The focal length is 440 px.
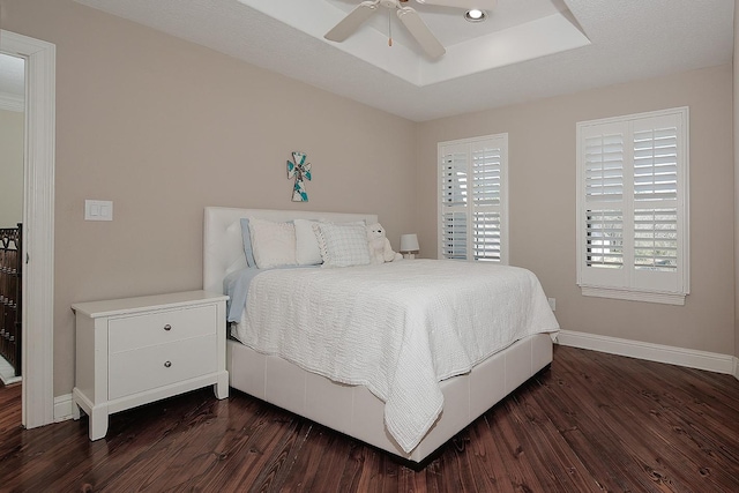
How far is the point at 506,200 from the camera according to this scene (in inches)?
175

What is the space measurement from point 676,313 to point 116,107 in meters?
4.36

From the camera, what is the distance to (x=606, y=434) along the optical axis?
7.64 feet

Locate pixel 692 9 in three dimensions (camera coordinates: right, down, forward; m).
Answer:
(1.88, -1.38, 2.57)

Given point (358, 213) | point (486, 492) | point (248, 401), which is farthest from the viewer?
point (358, 213)

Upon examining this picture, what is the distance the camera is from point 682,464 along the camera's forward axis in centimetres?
203

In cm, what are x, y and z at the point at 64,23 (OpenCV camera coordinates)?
(-170, -124, 245)

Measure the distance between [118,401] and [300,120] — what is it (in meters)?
2.53

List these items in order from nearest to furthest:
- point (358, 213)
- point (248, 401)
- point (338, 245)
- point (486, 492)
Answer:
point (486, 492) < point (248, 401) < point (338, 245) < point (358, 213)

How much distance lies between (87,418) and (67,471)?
619 millimetres

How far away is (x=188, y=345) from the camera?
2559 mm

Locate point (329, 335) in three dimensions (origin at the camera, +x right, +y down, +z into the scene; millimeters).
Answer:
(-203, 452, 2244)

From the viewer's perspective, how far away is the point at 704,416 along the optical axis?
100 inches

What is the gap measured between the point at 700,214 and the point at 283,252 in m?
3.23

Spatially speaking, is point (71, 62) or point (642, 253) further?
point (642, 253)

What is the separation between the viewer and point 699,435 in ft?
7.56

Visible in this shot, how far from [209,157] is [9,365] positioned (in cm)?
225

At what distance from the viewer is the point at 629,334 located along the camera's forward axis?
3803 millimetres

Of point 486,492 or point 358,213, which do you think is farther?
point 358,213

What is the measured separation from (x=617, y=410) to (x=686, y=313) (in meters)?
1.48

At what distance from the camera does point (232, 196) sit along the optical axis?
331 centimetres

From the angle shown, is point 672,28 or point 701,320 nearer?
point 672,28

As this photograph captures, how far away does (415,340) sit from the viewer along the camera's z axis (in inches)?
75.2
